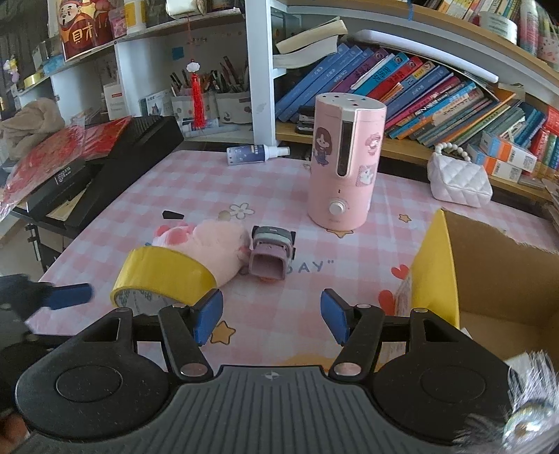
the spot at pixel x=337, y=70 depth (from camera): 44.2 cm
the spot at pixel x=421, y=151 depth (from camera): 45.8 cm
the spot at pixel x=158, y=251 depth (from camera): 20.1 cm
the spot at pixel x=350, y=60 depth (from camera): 41.9 cm
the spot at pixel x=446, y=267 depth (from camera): 14.1 cm
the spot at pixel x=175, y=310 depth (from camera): 8.8 cm
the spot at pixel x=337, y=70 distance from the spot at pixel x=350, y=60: 3.7 cm
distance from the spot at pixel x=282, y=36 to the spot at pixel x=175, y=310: 68.9 cm
